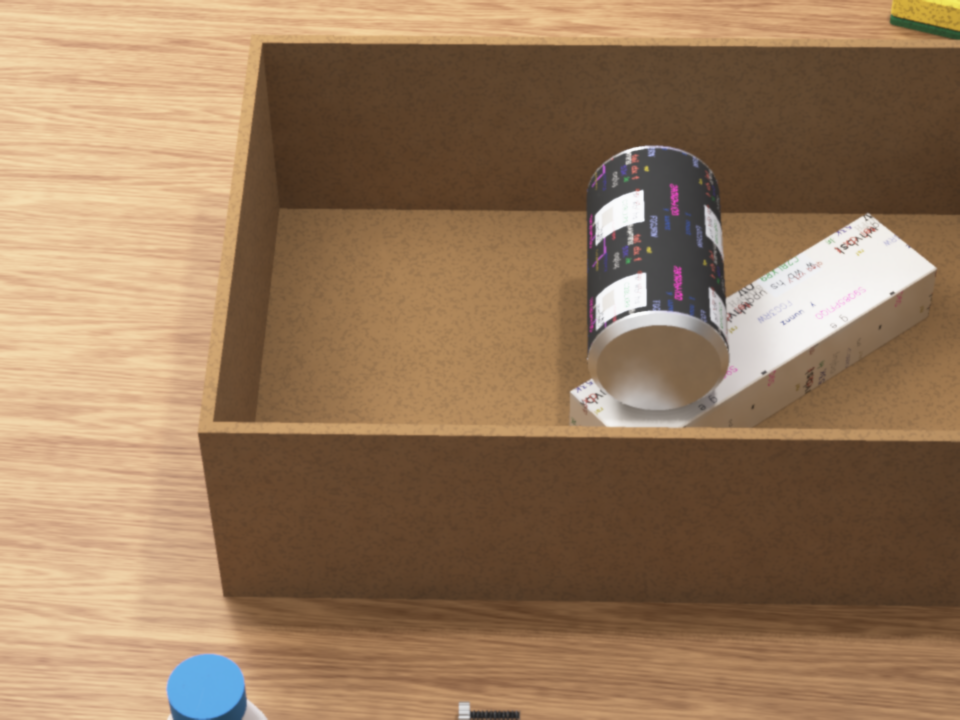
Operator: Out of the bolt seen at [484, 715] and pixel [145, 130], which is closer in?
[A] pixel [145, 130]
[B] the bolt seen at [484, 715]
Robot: B
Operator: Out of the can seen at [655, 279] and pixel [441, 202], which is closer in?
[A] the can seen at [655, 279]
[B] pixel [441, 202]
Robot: A
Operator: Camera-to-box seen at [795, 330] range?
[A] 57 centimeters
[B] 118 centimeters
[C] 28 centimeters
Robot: B
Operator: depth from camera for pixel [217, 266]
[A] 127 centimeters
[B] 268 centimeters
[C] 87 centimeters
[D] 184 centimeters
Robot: A
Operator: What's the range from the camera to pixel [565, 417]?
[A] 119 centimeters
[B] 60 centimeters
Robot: A
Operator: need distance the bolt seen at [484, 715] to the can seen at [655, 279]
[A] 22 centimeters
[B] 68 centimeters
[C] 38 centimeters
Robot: A
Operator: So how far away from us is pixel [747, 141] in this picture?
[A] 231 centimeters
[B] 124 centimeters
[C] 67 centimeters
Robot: B
